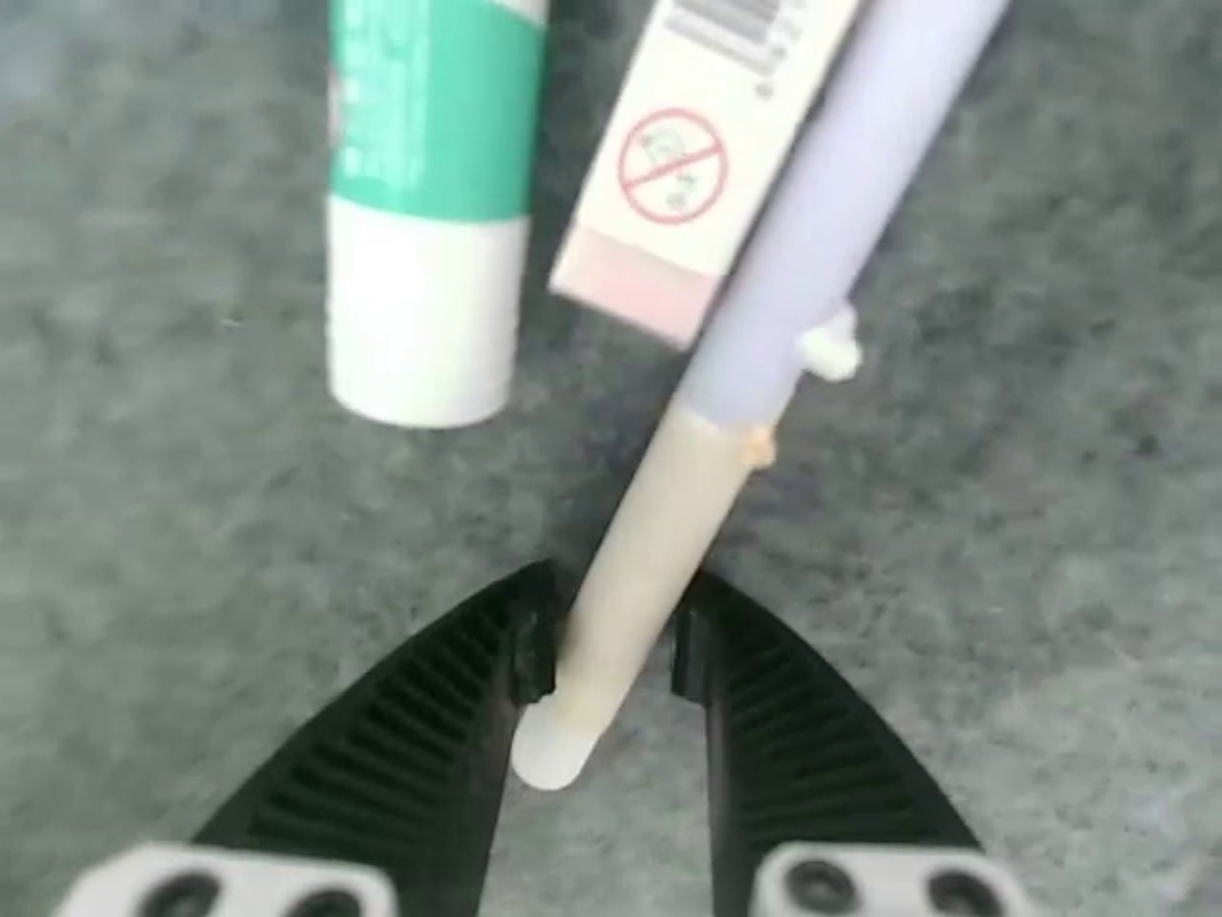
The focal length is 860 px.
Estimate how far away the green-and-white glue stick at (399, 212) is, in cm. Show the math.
True size: about 2.0 cm
Edge pixels: (326, 211), (527, 215)
Size in the image = sqrt((527 - 326)^2 + (215 - 211)^2) = 201 px
Distance = focal length * true size / size in the image = 860 * 2.0 / 201 = 8.6 cm
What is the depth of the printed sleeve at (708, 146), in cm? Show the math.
True size: about 1.6 cm
Edge pixels: (617, 101), (772, 179)
Size in the image = sqrt((772 - 617)^2 + (179 - 101)^2) = 174 px
Distance = focal length * true size / size in the image = 860 * 1.6 / 174 = 7.9 cm
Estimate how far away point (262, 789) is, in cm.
8.4
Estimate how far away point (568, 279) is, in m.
0.09
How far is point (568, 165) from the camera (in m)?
0.10
